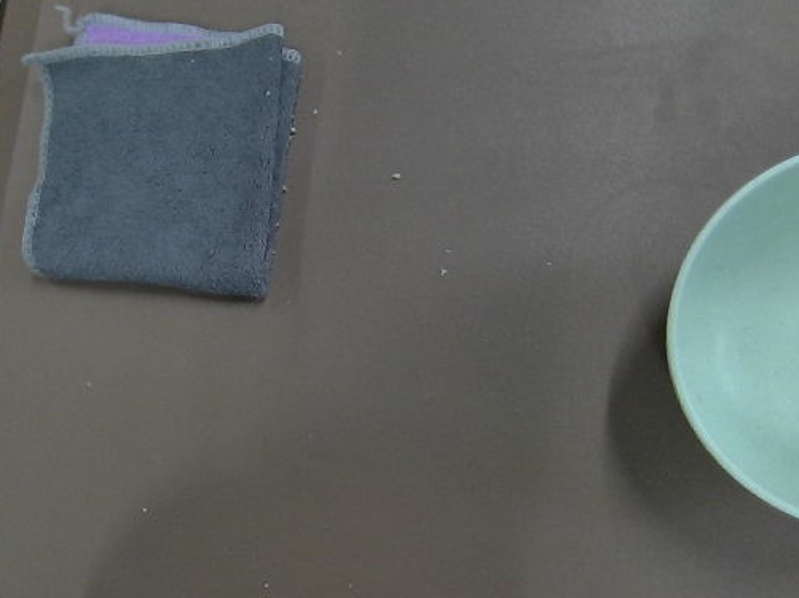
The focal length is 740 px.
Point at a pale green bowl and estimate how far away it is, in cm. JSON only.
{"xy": [756, 332], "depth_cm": 30.0}
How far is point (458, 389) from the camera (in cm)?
33.1
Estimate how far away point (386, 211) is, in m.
0.342
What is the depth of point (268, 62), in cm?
34.2
